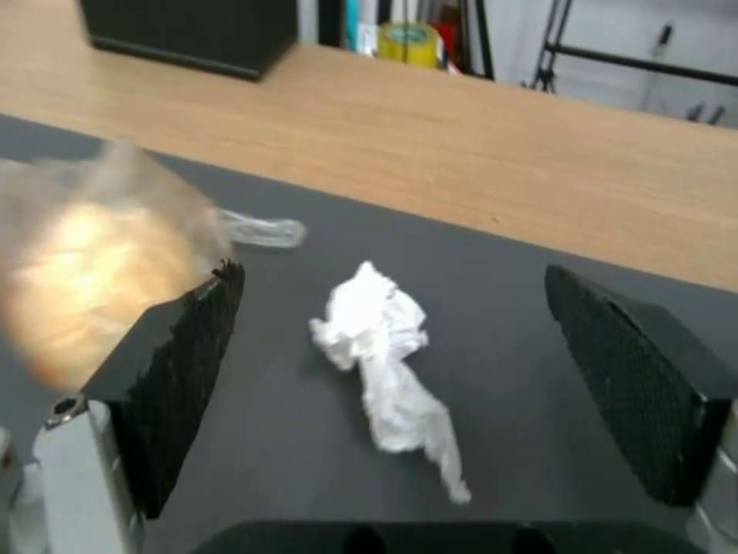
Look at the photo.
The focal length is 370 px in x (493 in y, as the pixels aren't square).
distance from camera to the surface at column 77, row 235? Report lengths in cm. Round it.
16
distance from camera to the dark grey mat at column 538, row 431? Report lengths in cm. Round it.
18
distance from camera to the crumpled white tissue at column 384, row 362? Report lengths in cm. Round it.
17
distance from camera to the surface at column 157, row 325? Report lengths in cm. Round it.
9
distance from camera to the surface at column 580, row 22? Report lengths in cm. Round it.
226
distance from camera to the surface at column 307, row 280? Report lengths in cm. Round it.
23
